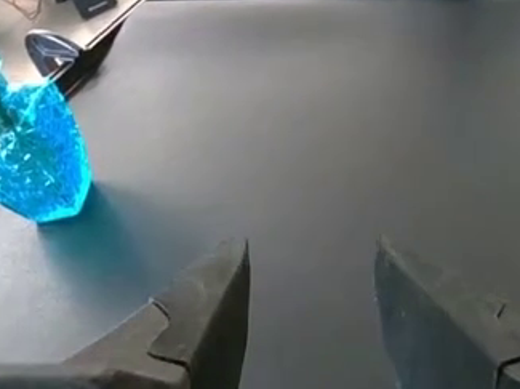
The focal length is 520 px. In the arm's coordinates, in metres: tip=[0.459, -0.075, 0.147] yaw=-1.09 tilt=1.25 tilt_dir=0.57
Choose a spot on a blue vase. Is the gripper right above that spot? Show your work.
Blue vase: at (13, 143)
Where the gripper would land: below the picture
Offset right in the picture ~ -0.206 m
Offset up in the picture ~ 0.206 m
Picture right, in the arm's axes = (cos(yaw), sin(yaw)) = (cos(-1.09), sin(-1.09)) = (0.462, -0.887)
Picture up, in the arm's axes = (-sin(yaw), cos(yaw)) = (0.887, 0.462)
Move = offset right * picture right + offset up * picture up = -0.206 * (0.462, -0.887) + 0.206 * (0.887, 0.462) = (0.088, 0.278) m
New position = tip + move = (0.459, -0.075) + (0.088, 0.278) = (0.547, 0.203) m
Distance to move = sqrt(0.088**2 + 0.278**2) = 0.292 m
Lined up (within 0.02 m)? 0.292 >= 0.02, so no
